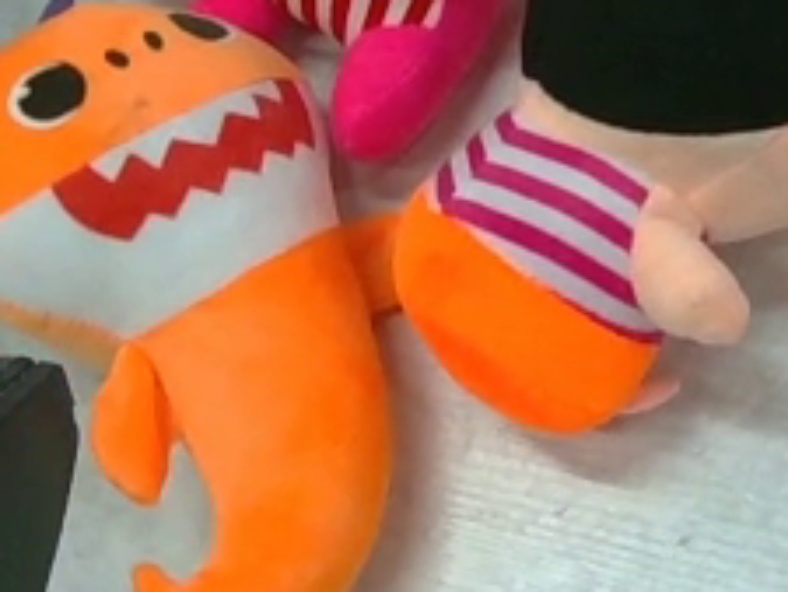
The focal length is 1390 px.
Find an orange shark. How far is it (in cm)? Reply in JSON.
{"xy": [131, 201], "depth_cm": 38.7}
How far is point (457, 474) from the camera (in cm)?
41.0
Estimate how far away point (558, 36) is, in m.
0.358
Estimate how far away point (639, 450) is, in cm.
39.6
